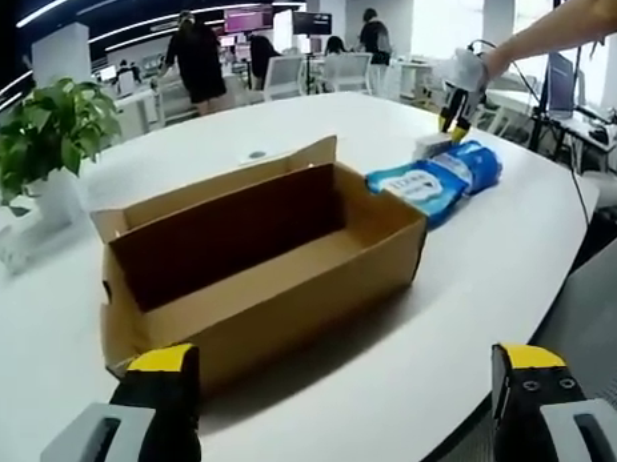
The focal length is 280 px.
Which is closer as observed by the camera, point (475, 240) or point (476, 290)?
point (476, 290)

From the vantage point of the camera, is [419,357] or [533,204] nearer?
[419,357]

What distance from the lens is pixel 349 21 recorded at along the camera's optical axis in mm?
5567

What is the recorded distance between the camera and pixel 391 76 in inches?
136.07

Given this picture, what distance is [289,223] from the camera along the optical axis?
0.35 meters

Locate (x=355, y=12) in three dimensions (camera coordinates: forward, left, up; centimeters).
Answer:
(532.7, -93.7, 536.4)

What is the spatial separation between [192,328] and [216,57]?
9.464 ft

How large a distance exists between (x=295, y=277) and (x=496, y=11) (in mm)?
5686

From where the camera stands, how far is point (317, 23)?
3.19 meters

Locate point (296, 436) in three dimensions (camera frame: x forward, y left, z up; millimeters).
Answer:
(177, 15, -159)

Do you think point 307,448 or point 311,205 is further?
point 311,205

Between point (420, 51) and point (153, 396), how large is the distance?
623.4 centimetres

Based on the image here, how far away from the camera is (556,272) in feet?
0.88

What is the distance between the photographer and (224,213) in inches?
11.75

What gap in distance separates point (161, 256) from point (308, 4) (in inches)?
285.00

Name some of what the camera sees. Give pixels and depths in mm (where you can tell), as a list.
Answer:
- blue packs (433, 179): 414 mm
- brown shoe box (260, 252): 339 mm
- potted plant (39, 145)
- white table (471, 308): 254 mm

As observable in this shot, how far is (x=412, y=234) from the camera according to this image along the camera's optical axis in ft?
0.77

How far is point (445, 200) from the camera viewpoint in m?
0.38
